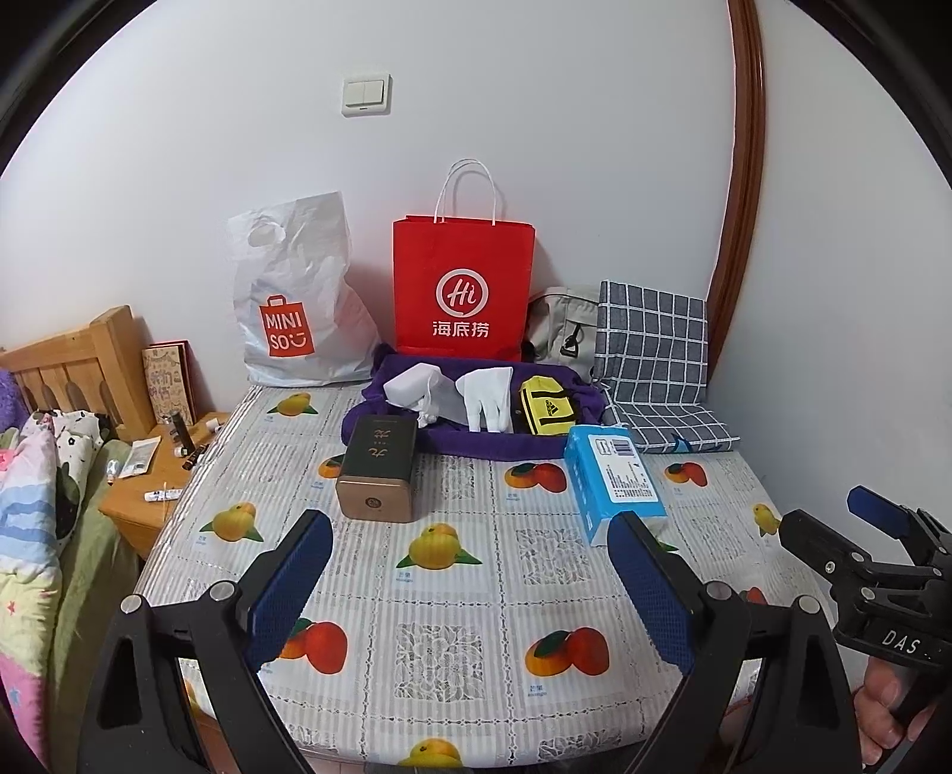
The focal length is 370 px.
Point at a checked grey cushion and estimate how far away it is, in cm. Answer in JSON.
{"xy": [655, 364], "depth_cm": 60.6}
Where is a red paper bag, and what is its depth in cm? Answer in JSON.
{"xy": [462, 286], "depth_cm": 57.3}
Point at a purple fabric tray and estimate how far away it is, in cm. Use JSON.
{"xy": [476, 444], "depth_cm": 48.4}
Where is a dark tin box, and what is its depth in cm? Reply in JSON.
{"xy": [378, 477], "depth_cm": 37.1}
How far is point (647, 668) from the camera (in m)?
0.26
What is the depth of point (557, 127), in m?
0.51
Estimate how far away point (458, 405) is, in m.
0.55
